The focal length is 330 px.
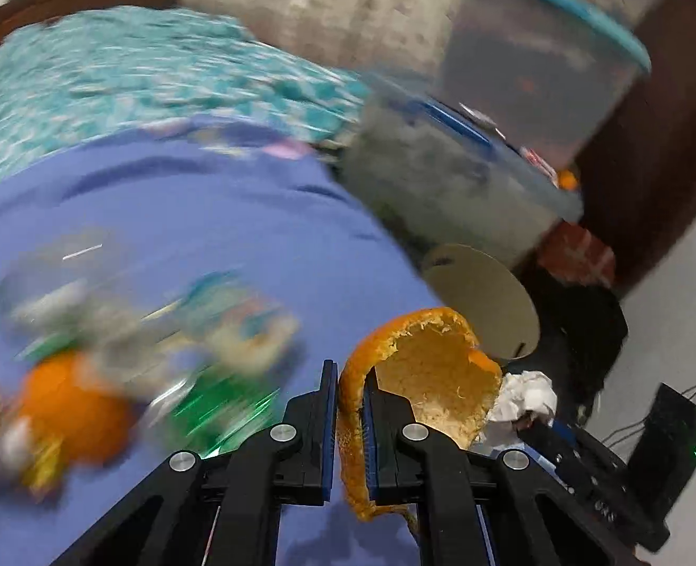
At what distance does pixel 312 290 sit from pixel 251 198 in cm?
16.6

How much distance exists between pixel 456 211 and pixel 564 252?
2.531ft

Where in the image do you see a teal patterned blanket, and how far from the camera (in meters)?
[144,76], 0.675 meters

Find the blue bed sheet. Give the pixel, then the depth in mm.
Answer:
(229,202), 385 mm

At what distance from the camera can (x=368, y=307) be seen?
0.33 m

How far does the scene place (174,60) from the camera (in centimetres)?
85.0

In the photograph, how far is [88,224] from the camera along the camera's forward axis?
0.29 metres

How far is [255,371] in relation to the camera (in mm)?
215

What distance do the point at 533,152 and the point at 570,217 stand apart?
122mm

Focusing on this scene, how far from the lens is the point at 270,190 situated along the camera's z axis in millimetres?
422

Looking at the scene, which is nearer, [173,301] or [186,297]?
[186,297]

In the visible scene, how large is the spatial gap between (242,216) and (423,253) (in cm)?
37.3

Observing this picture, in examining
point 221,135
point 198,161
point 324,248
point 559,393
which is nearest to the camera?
point 324,248

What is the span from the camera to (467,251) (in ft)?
1.72

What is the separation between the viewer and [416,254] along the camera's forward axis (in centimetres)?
63.7

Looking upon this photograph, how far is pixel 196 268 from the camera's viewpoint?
0.30 metres

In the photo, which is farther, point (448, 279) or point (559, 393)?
point (559, 393)

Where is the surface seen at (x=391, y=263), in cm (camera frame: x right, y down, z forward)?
(5.3, -2.3, 39.0)

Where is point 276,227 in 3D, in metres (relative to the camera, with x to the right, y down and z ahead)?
(-0.085, -0.066, 0.375)
